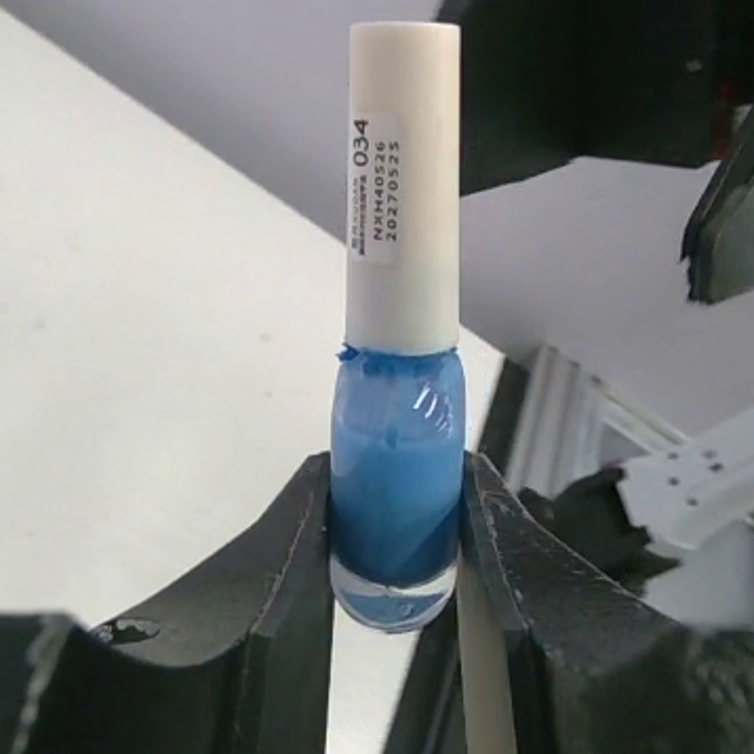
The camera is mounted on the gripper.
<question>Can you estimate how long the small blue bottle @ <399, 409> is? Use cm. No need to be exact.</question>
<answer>close to 9 cm</answer>
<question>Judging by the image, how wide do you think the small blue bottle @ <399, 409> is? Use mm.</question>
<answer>Best guess: 16 mm.</answer>
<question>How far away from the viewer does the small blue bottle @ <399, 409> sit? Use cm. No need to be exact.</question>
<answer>It's about 11 cm away.</answer>
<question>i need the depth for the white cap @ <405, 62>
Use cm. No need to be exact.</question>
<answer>I'd say 10 cm.</answer>
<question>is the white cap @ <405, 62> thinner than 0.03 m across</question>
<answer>Yes</answer>
